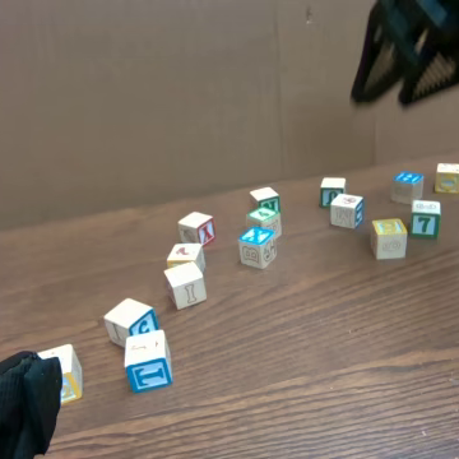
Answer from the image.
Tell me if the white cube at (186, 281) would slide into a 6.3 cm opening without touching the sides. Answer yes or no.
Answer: yes
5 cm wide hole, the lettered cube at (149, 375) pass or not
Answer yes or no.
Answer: yes
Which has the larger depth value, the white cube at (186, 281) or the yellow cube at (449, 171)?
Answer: the yellow cube
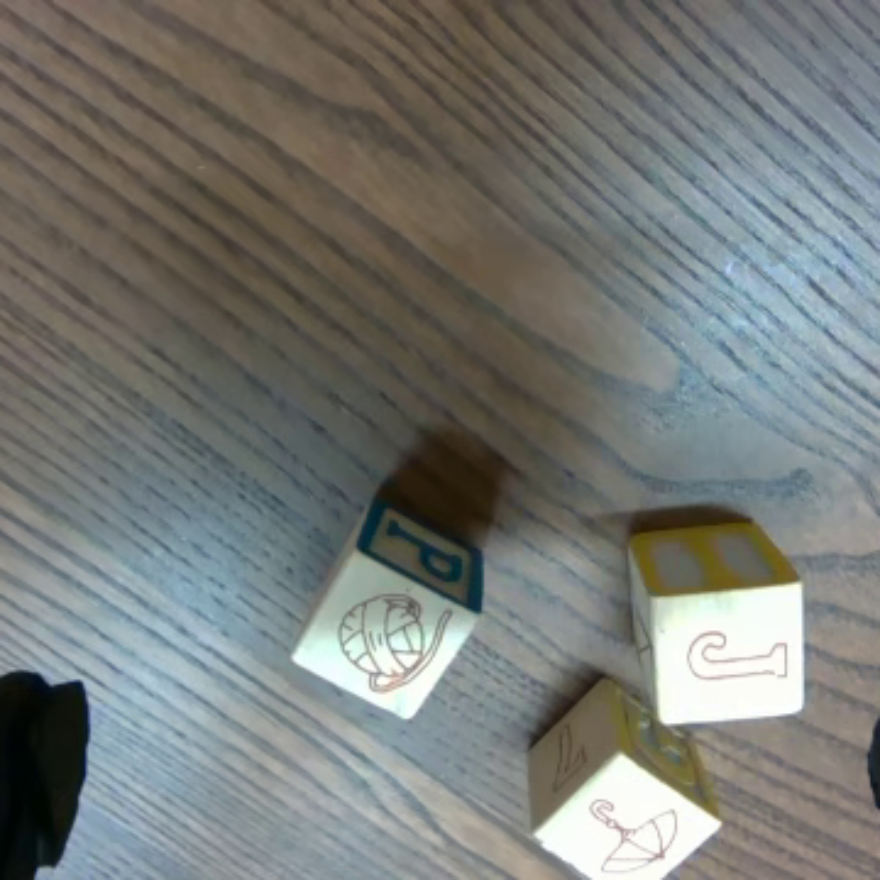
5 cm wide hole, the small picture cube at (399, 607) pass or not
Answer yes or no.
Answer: yes
